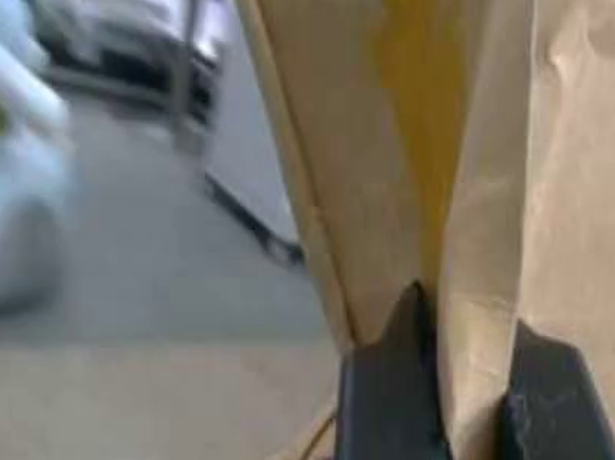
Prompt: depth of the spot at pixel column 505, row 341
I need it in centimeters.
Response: 11.0

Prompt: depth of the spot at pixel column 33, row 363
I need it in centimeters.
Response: 139.0

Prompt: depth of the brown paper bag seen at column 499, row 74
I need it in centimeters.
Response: 11.6

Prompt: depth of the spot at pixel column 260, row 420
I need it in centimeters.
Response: 143.6

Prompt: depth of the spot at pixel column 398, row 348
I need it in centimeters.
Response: 12.0

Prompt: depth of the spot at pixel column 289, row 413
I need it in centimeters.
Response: 148.8

